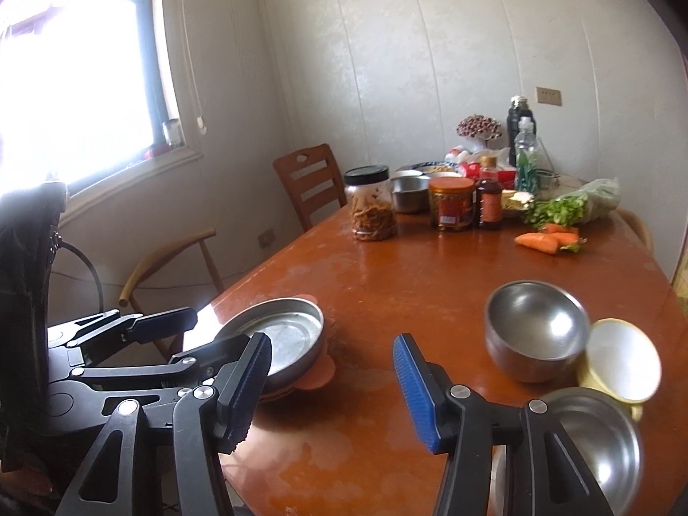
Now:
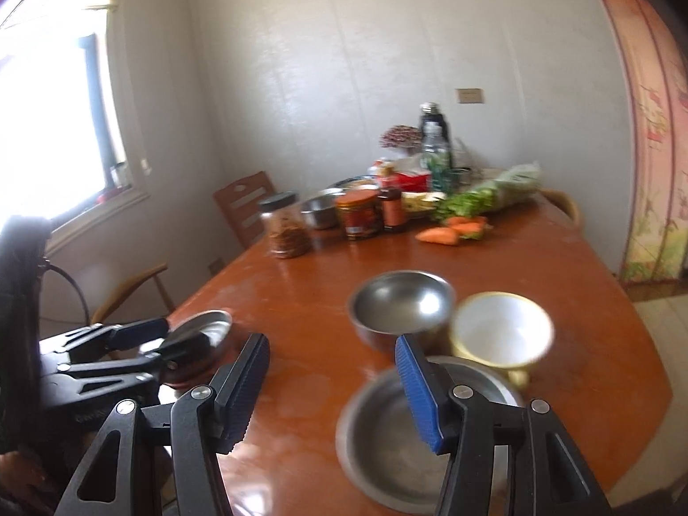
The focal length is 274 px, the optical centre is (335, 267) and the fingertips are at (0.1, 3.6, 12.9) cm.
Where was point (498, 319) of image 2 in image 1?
[610, 347]
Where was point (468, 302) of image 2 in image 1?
[594, 327]
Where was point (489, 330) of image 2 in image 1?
[604, 358]
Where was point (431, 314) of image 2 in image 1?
[564, 335]
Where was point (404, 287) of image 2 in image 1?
[536, 300]
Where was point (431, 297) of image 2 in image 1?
[563, 315]
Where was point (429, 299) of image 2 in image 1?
[561, 317]
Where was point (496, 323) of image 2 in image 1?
[608, 351]
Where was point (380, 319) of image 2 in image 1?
[513, 333]
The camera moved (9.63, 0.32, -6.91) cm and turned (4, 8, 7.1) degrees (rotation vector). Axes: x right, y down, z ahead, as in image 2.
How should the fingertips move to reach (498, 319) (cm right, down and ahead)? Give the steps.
Same point in image 1: (610, 347)
Lens distortion: too large to triangulate
Estimated depth ≈ 27.7 cm
Right of the camera ≈ 19.2 cm
Down from the camera ≈ 6.2 cm
From the fingertips = (right, down, depth) - fingertips = (19.2, 6.2, 27.7) - (0.1, 3.6, 12.9) = (19.1, 2.6, 14.8) cm
If I closed now, would that point be between the fingertips? no
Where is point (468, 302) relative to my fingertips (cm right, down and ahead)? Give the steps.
Same point in image 1: (594, 327)
Lens distortion: too large to triangulate
Estimated depth ≈ 28.3 cm
Right of the camera ≈ 15.2 cm
Down from the camera ≈ 4.1 cm
From the fingertips = (right, down, depth) - fingertips = (15.2, 4.1, 28.3) - (0.1, 3.6, 12.9) = (15.1, 0.5, 15.4) cm
If I closed now, would that point be between the fingertips? no
